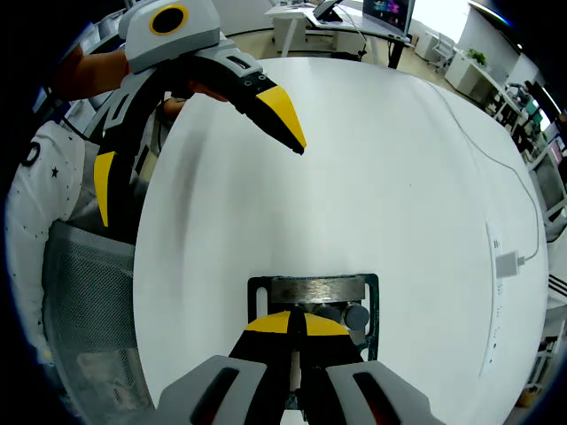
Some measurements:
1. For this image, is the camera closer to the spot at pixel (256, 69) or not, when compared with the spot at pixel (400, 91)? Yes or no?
yes
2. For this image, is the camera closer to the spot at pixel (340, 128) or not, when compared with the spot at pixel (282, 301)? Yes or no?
no
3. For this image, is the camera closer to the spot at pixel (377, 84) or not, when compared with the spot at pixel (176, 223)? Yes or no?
no
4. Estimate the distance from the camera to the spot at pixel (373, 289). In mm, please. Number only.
178
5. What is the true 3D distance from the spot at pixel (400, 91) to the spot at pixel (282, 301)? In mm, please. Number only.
463
